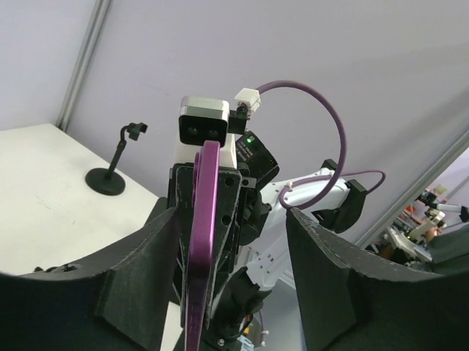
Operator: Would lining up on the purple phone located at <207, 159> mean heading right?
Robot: no
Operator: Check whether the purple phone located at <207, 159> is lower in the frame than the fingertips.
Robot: no
